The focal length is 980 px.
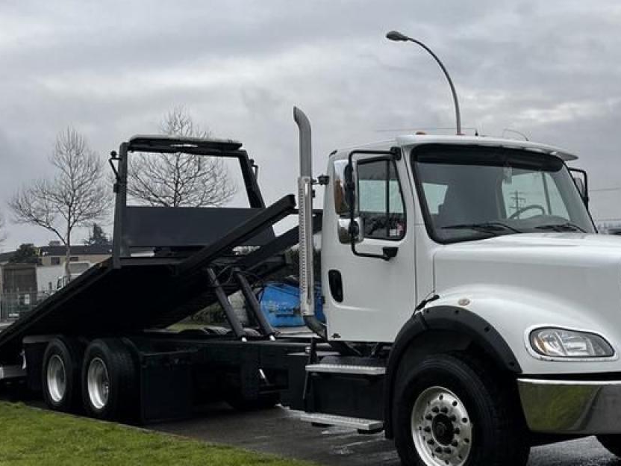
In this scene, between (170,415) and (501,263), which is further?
(170,415)

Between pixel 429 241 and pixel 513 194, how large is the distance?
881 millimetres

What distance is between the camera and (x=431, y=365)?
256 inches

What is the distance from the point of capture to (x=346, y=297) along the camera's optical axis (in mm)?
7745

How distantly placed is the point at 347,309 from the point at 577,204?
2007 mm

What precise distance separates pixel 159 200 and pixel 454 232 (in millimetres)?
25492

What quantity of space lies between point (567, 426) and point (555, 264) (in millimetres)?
1036

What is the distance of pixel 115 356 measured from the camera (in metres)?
10.7

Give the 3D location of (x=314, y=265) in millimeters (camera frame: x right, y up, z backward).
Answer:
(35, -269, -8140)

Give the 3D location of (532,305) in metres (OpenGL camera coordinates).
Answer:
(1.42, -0.47, -6.24)

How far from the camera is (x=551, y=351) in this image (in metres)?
5.96

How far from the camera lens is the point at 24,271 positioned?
64.2m

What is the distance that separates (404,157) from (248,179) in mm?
5261

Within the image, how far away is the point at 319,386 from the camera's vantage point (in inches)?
310

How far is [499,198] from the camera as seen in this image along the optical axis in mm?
7387

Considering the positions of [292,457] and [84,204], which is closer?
[292,457]

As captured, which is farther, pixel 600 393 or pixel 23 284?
pixel 23 284

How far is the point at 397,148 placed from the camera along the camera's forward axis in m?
7.27

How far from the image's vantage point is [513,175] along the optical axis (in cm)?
752

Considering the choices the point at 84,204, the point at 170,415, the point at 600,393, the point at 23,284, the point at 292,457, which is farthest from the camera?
the point at 23,284

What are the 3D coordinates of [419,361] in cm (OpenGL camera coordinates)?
(75, -88, -675)

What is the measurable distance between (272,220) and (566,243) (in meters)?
3.64

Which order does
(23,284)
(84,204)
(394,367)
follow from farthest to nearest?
(23,284) → (84,204) → (394,367)
